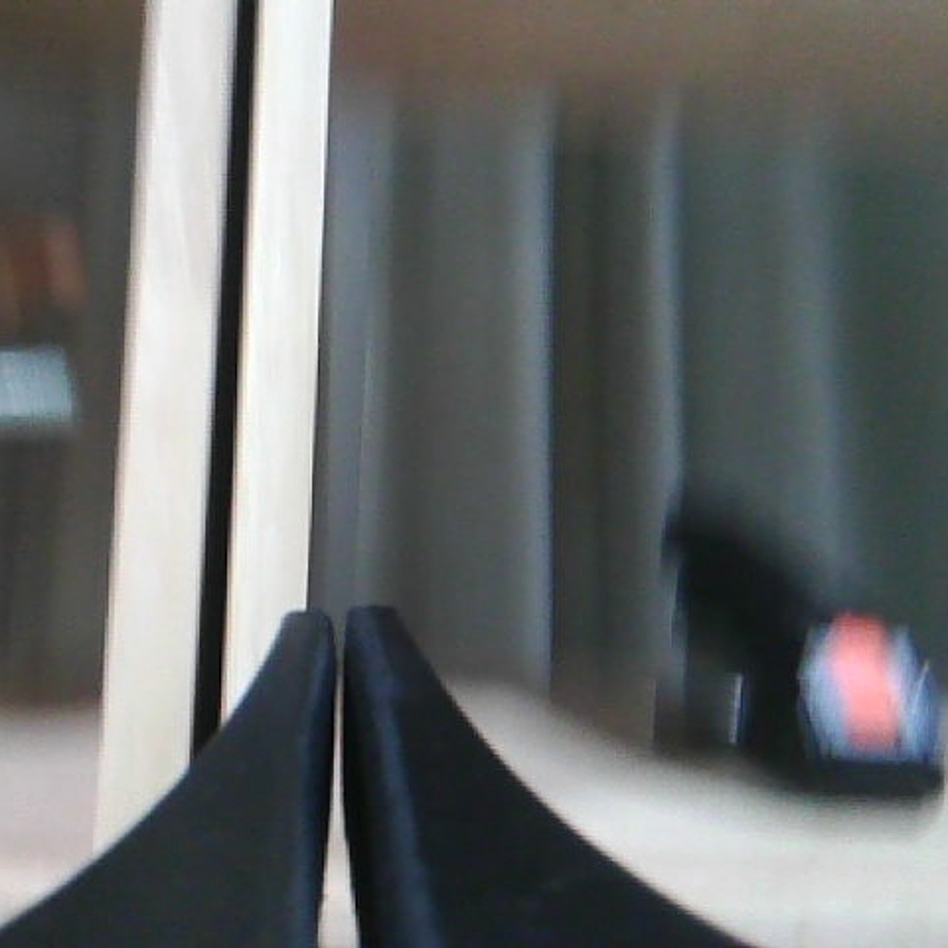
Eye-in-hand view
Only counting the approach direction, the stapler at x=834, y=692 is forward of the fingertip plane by 131 mm.
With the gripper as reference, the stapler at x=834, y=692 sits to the right.
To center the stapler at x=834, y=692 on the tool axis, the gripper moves 145 mm to the right and 103 mm down.
